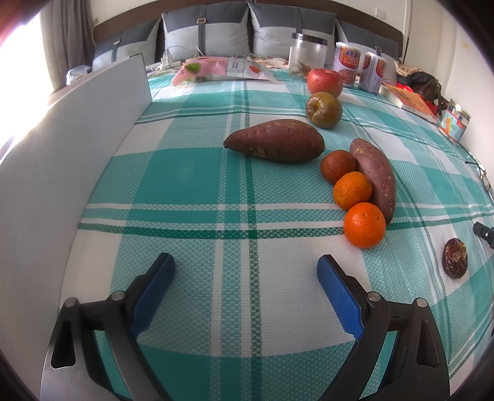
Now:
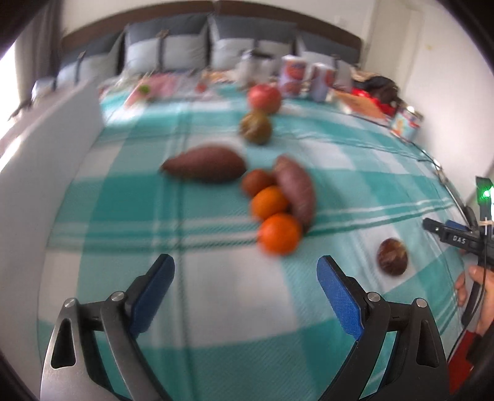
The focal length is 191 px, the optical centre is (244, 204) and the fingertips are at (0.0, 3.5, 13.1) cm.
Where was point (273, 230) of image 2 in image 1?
[362, 219]
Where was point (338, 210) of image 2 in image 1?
[409, 204]
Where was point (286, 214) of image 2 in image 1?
[370, 203]
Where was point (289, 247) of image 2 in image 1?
[376, 239]
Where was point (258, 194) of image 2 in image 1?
[343, 178]
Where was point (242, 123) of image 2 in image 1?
[310, 103]
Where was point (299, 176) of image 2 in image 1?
[382, 162]
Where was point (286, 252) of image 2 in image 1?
[371, 245]
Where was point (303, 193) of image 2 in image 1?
[386, 181]
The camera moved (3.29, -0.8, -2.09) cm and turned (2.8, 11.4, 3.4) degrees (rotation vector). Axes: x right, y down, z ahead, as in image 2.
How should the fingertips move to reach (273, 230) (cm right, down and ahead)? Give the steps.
Same point in image 1: (362, 219)
Lens distortion: too large to triangulate
Depth by eye ~ 13.9 cm
Right of the camera = (x - centre x) * depth / focal length = (273 - 244) * 13.9 / 191 = 2.1 cm
Down from the camera = (y - centre y) * depth / focal length = (230 - 204) * 13.9 / 191 = 1.9 cm
From the fingertips = (right, down, depth) - fingertips = (2.1, 1.9, 13.9) - (0.0, 3.5, 13.1) = (2.1, -1.6, 0.8) cm
Would closing now pinch that exact spot? maybe
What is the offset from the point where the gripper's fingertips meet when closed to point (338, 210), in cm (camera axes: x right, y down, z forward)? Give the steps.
Same point in image 1: (409, 204)
Lens distortion: too large to triangulate
Depth by eye ~ 18.9 cm
Right of the camera ~ 10.1 cm
Down from the camera ~ 0.7 cm
From the fingertips = (right, down, depth) - fingertips = (10.1, 0.7, 18.9) - (0.0, 3.5, 13.1) = (10.1, -2.8, 5.8) cm
Would closing now pinch that exact spot? no
